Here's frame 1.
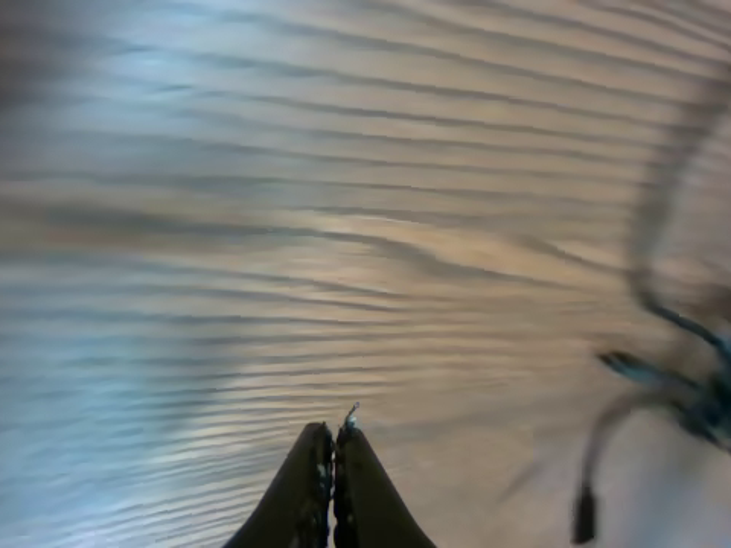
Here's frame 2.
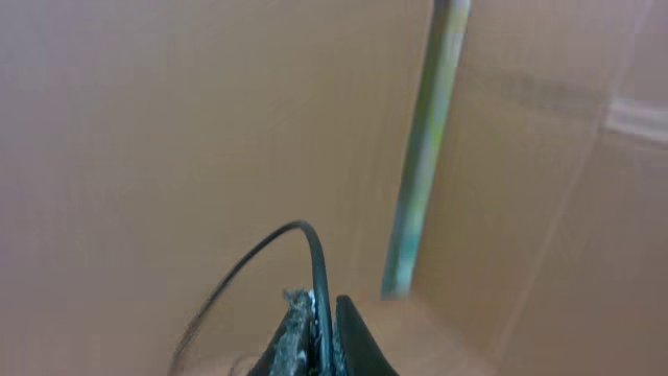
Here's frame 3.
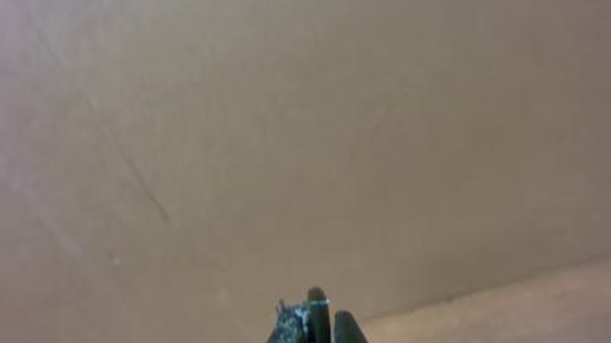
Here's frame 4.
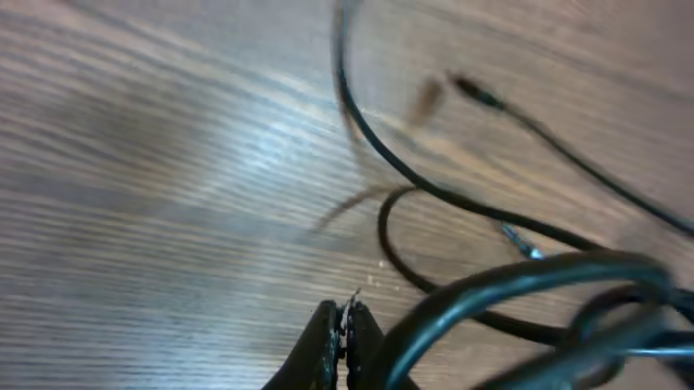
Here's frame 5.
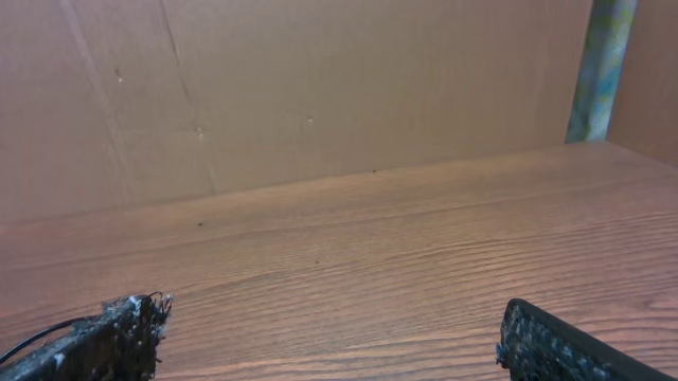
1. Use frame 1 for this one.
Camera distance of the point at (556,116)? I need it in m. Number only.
0.155
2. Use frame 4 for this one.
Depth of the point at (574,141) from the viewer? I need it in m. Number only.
0.263
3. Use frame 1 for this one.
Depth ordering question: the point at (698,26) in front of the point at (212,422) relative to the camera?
no
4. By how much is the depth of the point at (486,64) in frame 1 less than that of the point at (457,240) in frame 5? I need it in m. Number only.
0.287
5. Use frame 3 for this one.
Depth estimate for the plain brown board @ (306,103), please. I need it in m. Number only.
0.446
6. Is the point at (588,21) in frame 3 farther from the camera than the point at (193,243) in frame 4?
yes
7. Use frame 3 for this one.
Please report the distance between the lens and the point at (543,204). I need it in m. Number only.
0.488
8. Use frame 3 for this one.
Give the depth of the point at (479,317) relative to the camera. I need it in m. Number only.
0.525
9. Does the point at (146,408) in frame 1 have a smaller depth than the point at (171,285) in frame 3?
yes
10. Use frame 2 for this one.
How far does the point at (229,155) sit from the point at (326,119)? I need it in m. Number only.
0.140
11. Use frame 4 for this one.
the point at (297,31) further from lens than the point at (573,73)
no
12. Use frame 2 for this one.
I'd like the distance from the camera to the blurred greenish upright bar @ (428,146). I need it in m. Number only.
0.590
